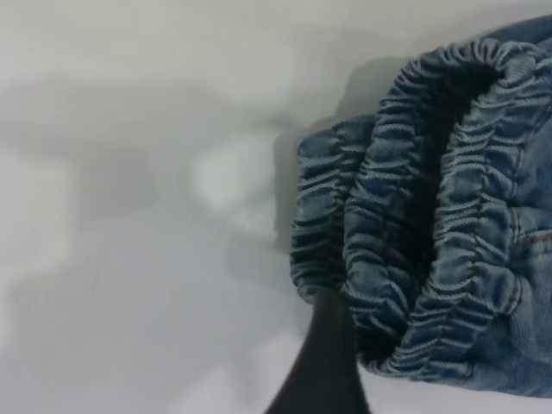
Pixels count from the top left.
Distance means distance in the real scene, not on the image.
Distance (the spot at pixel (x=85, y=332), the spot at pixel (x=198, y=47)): 13 centimeters.
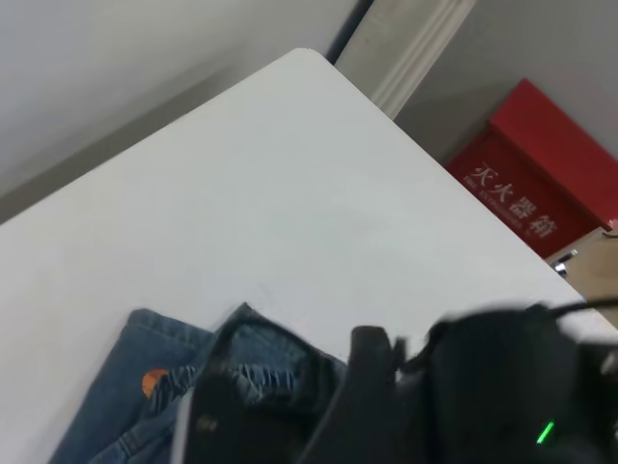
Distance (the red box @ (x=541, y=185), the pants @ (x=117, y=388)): 115 centimeters.
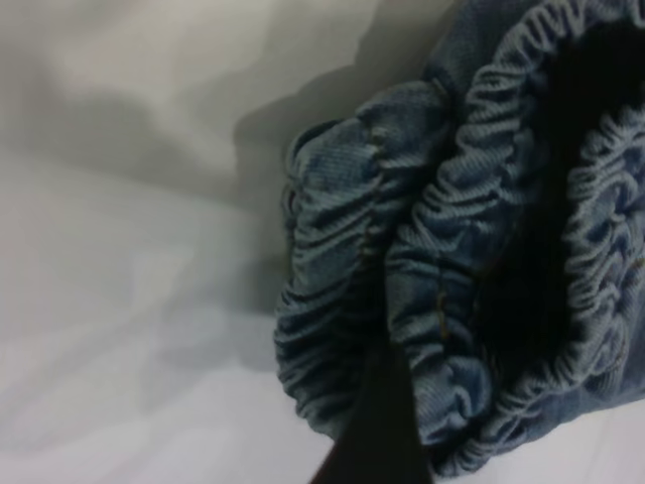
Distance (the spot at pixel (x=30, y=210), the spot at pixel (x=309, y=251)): 6 centimeters.
